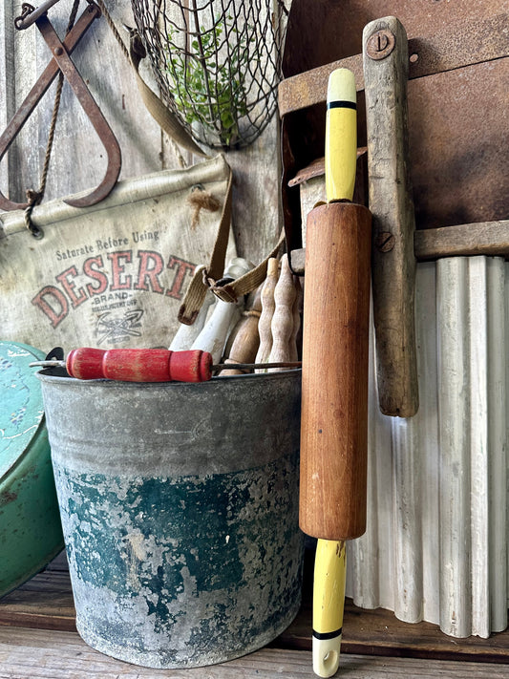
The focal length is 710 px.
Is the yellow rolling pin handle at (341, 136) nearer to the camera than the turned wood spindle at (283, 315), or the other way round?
The yellow rolling pin handle.
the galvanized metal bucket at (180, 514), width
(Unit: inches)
8.7 inches.
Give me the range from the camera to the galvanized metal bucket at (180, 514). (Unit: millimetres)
551 millimetres.
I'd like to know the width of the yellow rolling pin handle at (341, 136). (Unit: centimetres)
2.4 centimetres.
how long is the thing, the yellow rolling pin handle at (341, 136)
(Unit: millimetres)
101 millimetres.
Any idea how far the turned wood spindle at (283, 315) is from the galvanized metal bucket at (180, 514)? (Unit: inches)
8.7 inches.
